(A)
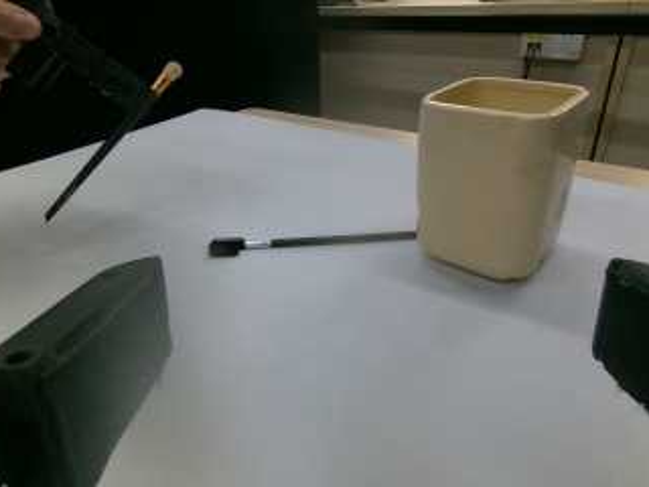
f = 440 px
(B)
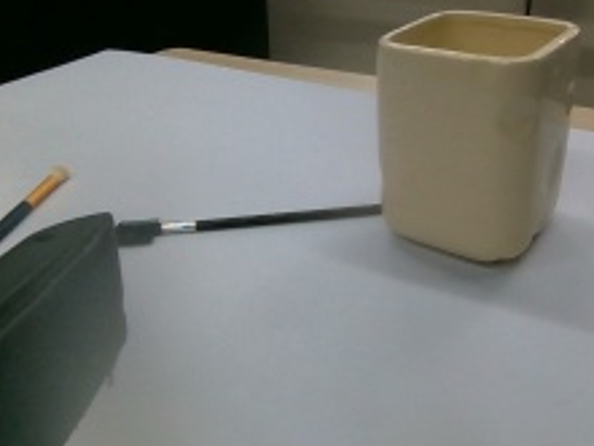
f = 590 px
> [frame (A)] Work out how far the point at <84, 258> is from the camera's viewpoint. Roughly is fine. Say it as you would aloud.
thirty-five centimetres
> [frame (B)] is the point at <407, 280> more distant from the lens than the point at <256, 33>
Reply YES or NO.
NO
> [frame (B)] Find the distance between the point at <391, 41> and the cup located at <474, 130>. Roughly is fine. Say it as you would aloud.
six centimetres
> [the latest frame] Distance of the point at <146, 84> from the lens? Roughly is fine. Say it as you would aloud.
sixty-one centimetres
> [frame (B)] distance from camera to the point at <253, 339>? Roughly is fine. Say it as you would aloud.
twenty-seven centimetres
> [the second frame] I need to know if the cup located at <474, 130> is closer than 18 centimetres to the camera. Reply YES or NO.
NO
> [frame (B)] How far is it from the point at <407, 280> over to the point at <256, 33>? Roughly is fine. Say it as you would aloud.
one hundred thirty-three centimetres
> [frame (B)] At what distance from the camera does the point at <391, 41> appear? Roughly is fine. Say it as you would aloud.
twenty-seven centimetres
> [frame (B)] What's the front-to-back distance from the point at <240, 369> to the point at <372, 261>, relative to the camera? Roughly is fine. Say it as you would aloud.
six centimetres
